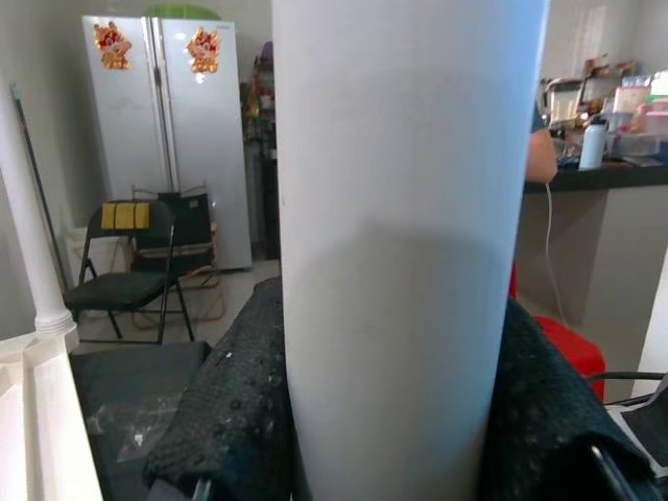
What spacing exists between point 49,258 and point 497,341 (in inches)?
35.31

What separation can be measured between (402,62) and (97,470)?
0.59 metres

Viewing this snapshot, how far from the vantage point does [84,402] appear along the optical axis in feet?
2.00

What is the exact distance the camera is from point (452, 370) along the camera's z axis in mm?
55

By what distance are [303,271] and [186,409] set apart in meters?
0.02

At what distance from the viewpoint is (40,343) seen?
727 mm

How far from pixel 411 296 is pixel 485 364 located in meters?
0.01

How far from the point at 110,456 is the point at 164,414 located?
8.1 cm

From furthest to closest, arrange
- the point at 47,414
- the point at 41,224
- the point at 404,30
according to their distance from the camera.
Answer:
the point at 41,224, the point at 47,414, the point at 404,30

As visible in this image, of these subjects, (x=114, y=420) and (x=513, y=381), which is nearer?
(x=513, y=381)

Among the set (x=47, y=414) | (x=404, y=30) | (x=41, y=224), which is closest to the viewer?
(x=404, y=30)

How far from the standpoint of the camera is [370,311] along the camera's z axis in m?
0.05

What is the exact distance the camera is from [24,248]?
0.75m

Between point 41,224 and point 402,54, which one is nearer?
point 402,54

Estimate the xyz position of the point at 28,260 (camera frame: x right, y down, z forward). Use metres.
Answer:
(-0.550, 0.022, 0.754)

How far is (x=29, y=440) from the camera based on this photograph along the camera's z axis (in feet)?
1.68

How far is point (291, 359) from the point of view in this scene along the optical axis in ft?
0.20

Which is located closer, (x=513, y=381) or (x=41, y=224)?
(x=513, y=381)

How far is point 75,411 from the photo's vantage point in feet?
1.85

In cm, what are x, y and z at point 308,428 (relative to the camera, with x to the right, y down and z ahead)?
(-0.4, 2.6, 6.1)

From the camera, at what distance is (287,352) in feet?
0.20

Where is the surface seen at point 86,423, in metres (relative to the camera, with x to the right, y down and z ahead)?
(-0.334, 0.234, 0.562)

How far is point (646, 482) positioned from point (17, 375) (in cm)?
79.2
